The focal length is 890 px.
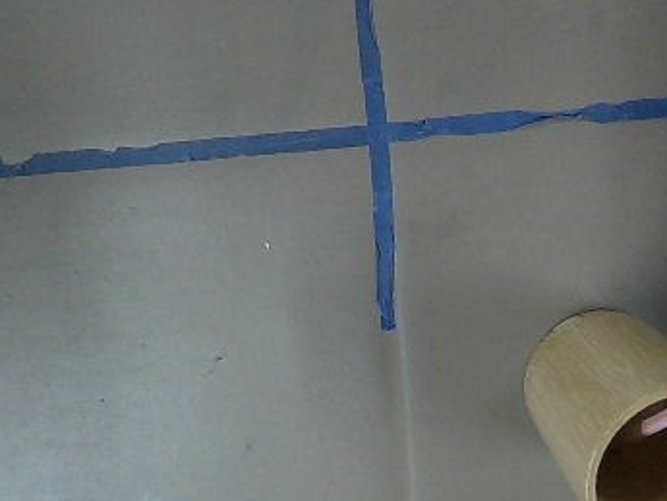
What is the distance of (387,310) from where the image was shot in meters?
0.468

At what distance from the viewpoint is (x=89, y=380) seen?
47.8 cm

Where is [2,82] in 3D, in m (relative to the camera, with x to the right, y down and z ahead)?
(-0.163, -0.083, 0.455)

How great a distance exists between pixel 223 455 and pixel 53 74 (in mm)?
215

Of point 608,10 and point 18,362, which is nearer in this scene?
point 608,10

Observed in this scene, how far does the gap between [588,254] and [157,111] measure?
0.757 ft

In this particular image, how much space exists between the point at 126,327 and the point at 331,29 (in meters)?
0.185

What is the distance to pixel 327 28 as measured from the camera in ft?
1.465

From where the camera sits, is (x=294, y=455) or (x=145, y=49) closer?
(x=145, y=49)

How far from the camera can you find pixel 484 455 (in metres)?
0.479

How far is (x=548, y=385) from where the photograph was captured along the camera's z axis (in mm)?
428

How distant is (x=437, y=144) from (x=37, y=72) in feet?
0.659

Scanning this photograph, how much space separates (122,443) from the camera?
19.04 inches

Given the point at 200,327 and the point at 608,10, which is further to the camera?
the point at 200,327

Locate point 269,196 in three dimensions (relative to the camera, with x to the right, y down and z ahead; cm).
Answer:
(-3.2, -2.7, 46.0)

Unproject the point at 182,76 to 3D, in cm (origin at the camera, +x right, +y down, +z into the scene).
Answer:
(-7.4, -8.5, 45.2)

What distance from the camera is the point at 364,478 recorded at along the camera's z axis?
0.483 meters

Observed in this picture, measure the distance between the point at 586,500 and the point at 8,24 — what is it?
1.144ft

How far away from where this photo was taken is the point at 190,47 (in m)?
0.450

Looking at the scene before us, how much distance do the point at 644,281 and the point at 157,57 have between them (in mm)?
272

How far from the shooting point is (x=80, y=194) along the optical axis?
463 mm
